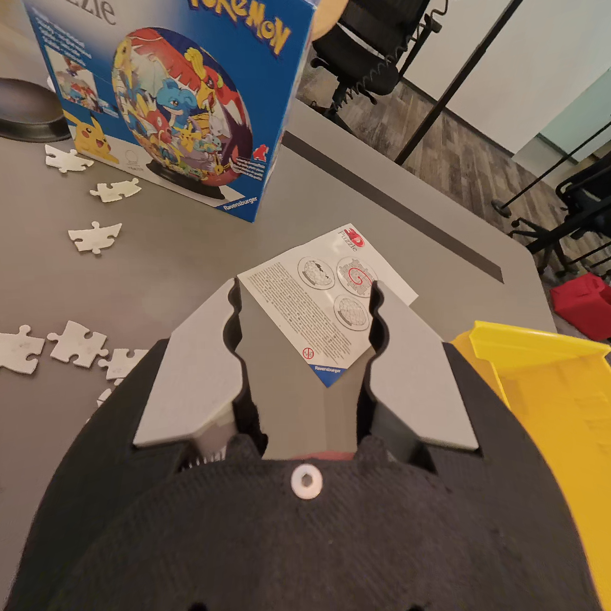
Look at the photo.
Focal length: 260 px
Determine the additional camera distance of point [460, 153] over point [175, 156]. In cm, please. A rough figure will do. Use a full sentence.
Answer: The distance from the camera to point [460, 153] exceeds that to point [175, 156] by 274 centimeters.
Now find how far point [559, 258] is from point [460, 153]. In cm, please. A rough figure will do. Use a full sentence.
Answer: Measured in 3D, the distance from point [460, 153] to point [559, 258] is 158 centimeters.
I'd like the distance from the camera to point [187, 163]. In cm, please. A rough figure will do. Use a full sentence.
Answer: Point [187, 163] lies at roughly 26 centimeters from the camera.
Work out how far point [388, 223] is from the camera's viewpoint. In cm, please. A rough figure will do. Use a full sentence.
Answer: Looking through the camera, point [388, 223] is about 43 centimeters away.
